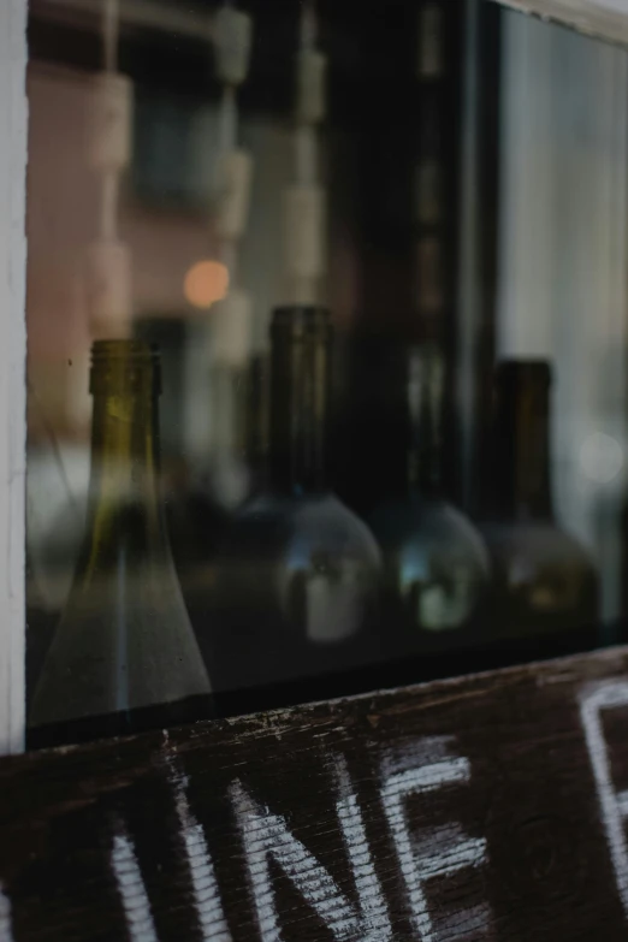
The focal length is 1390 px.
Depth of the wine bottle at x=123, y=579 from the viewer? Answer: 22.5 inches
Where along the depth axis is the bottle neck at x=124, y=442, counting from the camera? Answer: 22.5 inches
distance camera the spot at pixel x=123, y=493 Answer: 22.5 inches
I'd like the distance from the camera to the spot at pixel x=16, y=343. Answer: 20.4 inches
